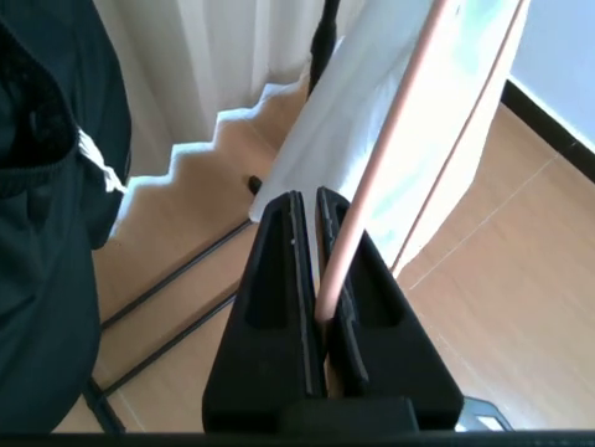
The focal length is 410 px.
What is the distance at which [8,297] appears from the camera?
13.06 inches

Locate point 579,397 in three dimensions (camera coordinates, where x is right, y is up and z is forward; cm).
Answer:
(78.6, -48.8, 116.9)

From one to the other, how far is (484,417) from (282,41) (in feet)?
3.755

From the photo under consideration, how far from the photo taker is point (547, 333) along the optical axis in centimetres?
123.4

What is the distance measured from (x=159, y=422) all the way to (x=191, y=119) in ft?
2.821

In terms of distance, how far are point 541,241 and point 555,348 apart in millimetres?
334

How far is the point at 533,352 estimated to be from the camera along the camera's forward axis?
3.972ft

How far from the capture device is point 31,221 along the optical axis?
34.5 centimetres

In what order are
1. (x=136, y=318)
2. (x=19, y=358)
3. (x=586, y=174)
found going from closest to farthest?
(x=19, y=358), (x=136, y=318), (x=586, y=174)

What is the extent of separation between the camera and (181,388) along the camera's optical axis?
110.5 cm

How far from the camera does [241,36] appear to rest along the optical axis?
3.573 feet

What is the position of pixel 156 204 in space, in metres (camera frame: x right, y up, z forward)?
(-0.453, 0.063, 1.280)

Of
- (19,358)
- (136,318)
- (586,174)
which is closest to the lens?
(19,358)

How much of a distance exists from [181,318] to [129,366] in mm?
191

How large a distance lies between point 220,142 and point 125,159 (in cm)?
79.0

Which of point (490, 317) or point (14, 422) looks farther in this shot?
point (490, 317)

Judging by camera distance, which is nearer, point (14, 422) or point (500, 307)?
point (14, 422)

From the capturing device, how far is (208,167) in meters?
1.342

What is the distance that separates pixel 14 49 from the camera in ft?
1.041

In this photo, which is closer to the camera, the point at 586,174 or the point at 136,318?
the point at 136,318

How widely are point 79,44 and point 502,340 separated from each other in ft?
4.168

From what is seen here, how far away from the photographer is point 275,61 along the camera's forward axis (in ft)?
4.330

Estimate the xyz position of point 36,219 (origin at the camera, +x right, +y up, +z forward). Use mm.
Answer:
(-234, 4, 350)
